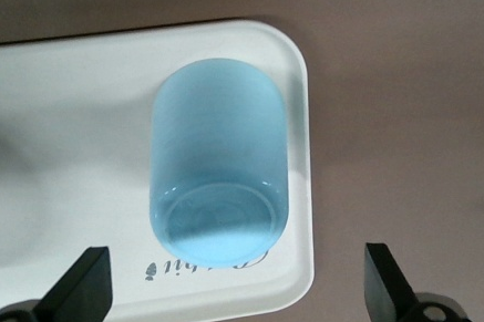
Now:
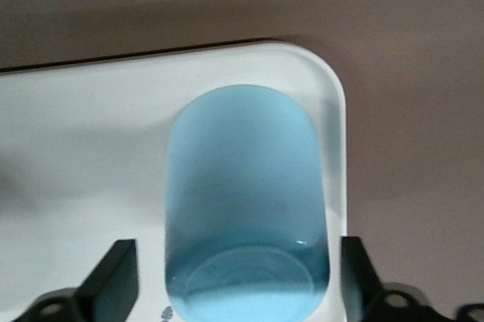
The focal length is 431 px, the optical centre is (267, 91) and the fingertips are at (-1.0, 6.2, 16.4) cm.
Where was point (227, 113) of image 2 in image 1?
[204, 80]
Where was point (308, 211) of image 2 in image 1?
[274, 166]
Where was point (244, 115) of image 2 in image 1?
[218, 82]
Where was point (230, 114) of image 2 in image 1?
[207, 81]
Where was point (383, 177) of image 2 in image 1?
[343, 142]
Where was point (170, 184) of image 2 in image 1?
[154, 141]
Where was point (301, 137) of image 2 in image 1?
[269, 104]
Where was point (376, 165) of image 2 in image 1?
[336, 131]
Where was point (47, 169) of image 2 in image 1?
[43, 135]
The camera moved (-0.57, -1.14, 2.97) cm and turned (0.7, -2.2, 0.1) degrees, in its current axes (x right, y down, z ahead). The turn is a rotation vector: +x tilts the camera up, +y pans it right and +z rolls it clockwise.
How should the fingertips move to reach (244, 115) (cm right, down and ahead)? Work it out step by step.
Match in image 1: (218, 82)
Lens distortion: small
With the camera's turn undone = (218, 82) rotated by (-0.7, 2.2, -0.1) degrees = (235, 87)
Disparity in y = 87 − 115 = -28 px
Pixels from centre = 87 − 91 = -4 px
Depth = (focal length × move down − pixels from centre × move ahead) / disparity = (431 × (-1.14) − (-4) × 2.97) / (-28) = (-491.34 − (-11.88)) / (-28) = -479.46 / (-28) = 17.1 cm
Right of the camera = (x − centre x) × depth / focal length = (244 − 267) × 17.1 / 431 = -0.9 cm
Down from the camera = (y − centre y) × depth / focal length = (115 − 91) × 17.1 / 431 = 1.0 cm
Offset = (right, down, depth) − fingertips = (-0.9, 1.0, 17.1) − (-1.0, 6.2, 16.4) = (0.1, -5.2, 0.7) cm
Between the fingers? no
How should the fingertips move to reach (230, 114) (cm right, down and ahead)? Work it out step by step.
Match in image 1: (207, 81)
Lens distortion: small
With the camera's turn undone = (207, 81) rotated by (-0.7, 2.2, -0.1) degrees = (224, 86)
Disparity in y = 86 − 114 = -28 px
Pixels from centre = 86 − 91 = -5 px
Depth = (focal length × move down − pixels from centre × move ahead) / disparity = (431 × (-1.14) − (-5) × 2.97) / (-28) = (-491.34 − (-14.85)) / (-28) = -476.49 / (-28) = 17.0 cm
Right of the camera = (x − centre x) × depth / focal length = (230 − 267) × 17.0 / 431 = -1.5 cm
Down from the camera = (y − centre y) × depth / focal length = (114 − 91) × 17.0 / 431 = 0.9 cm
Offset = (right, down, depth) − fingertips = (-1.5, 0.9, 17.0) − (-1.0, 6.2, 16.4) = (-0.5, -5.3, 0.6) cm
Between the fingers? no
